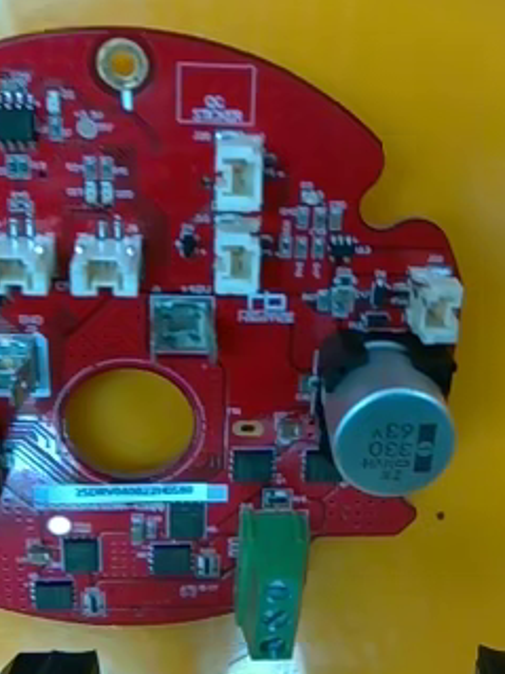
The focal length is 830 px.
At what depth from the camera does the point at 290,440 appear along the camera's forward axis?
4.82 inches

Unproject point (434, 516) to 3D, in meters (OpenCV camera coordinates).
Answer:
(0.030, 0.029, 0.135)

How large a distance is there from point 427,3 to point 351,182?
30 mm

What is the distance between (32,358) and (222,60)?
0.047 m

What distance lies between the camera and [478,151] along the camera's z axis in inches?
4.67

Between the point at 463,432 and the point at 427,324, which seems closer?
the point at 427,324

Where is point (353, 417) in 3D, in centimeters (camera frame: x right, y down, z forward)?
(1.2, 1.0, 10.2)

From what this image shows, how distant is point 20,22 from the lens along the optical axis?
0.365ft

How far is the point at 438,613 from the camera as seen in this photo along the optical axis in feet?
0.462

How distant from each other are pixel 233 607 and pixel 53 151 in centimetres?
7.7

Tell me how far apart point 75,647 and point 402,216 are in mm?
87

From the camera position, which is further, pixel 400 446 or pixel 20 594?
pixel 20 594

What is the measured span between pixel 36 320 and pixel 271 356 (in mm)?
32

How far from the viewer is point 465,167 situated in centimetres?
11.9

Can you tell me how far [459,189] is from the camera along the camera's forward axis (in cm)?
12.0

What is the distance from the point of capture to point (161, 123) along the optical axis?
0.334 ft

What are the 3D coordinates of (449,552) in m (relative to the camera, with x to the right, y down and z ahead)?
(0.032, 0.035, 0.138)

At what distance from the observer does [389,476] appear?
0.105 m

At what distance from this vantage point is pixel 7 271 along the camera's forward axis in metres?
0.107

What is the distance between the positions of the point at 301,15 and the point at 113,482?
7.2 centimetres
